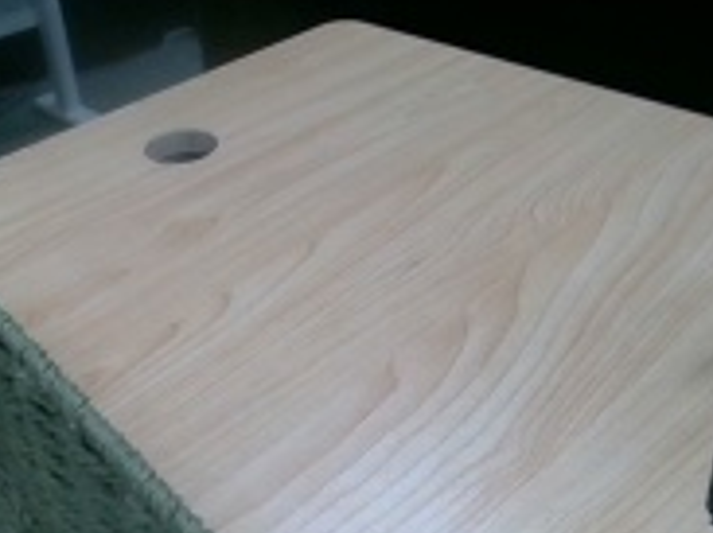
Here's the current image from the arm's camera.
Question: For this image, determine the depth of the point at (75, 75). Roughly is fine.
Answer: 224 cm

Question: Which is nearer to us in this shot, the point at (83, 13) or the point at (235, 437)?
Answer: The point at (235, 437)

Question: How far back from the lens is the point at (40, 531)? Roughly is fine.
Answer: 28 cm

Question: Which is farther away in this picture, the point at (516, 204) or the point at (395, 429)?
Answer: The point at (516, 204)

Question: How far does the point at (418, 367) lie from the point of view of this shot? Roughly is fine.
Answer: 39 cm

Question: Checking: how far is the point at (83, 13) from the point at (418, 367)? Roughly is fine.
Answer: 204 cm

